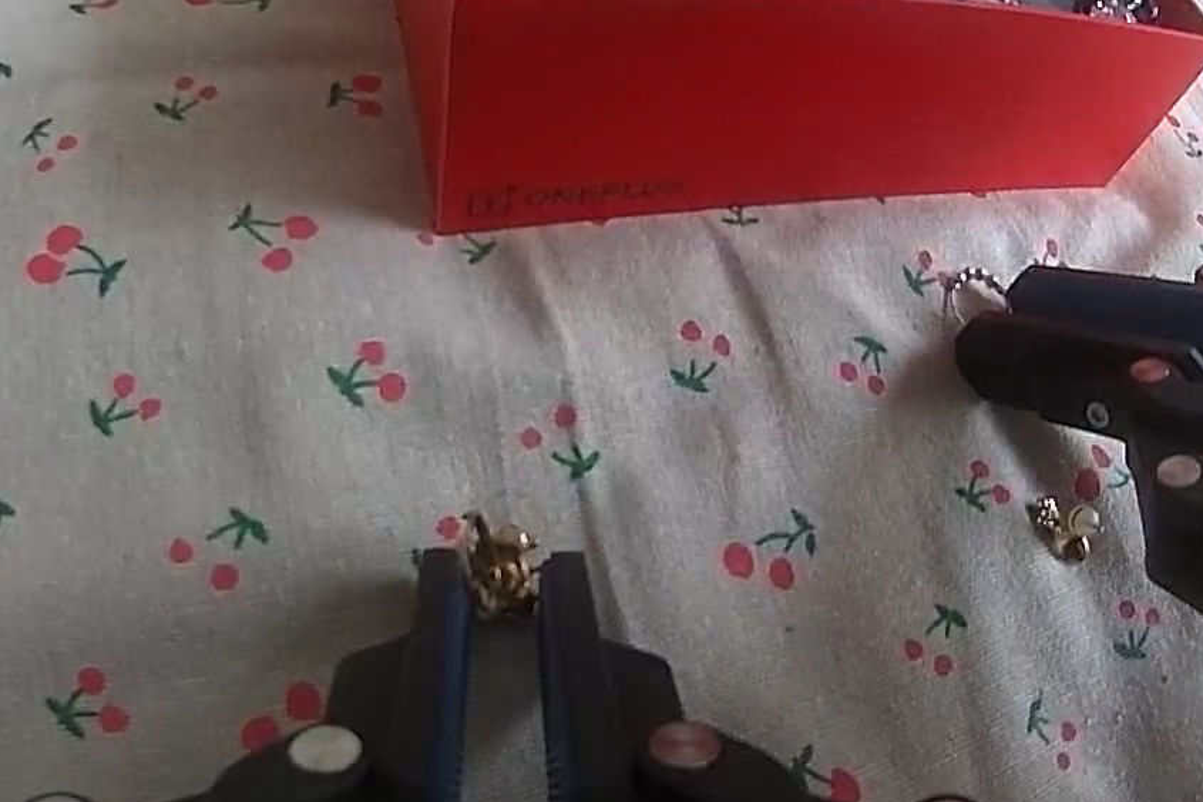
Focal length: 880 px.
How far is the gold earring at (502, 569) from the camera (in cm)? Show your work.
Actual size ~ 1.4 cm
Edges: (495, 523), (511, 618)
Apparent size = sqrt((511 - 495)**2 + (618 - 523)**2) = 96 px
Distance = focal length * actual size / apparent size = 880 * 1.4 / 96 = 12.8 cm
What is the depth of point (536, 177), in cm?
14.8
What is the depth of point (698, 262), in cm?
16.1
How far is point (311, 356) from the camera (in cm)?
13.8
